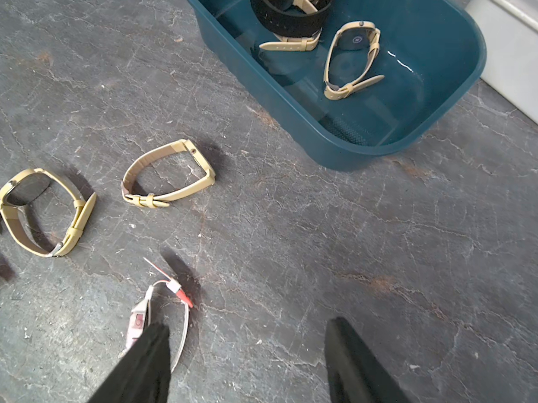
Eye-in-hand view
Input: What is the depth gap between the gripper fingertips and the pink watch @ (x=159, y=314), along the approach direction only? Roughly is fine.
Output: 94mm
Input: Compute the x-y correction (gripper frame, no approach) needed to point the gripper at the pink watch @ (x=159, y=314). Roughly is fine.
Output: 68mm to the left, 98mm down
